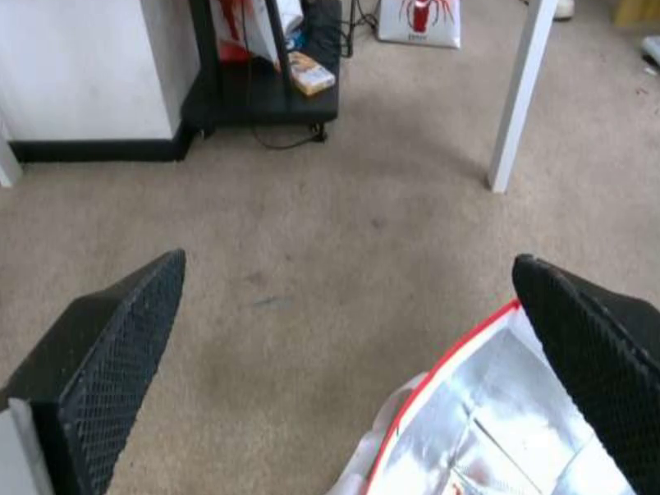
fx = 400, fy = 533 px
I'd like the distance from the camera to the surface at (307, 318). Use a full sentence.
=> The camera is separated from the surface at (307, 318) by 0.74 metres.
Estimate the camera's range to the surface at (217, 176). Use a full sentence.
=> The depth at the surface at (217, 176) is 1.00 metres.
Where along the depth axis is the surface at (209, 127), counting from the camera? Use a full sentence.
=> The depth of the surface at (209, 127) is 1.07 metres.
Find out if the surface at (161, 94) is farther than 0.5 metres from the camera
=> Yes
How far would I have to move to get from the surface at (307, 318) to the surface at (161, 94) in a straight line? Use a full sentence.
=> Taking depth into account, the surface at (307, 318) and the surface at (161, 94) are 0.57 metres apart.
Guess how far the surface at (472, 274) is from the lens. Use a full sentence.
=> From the viewpoint of this photo, the surface at (472, 274) is 0.79 metres away.
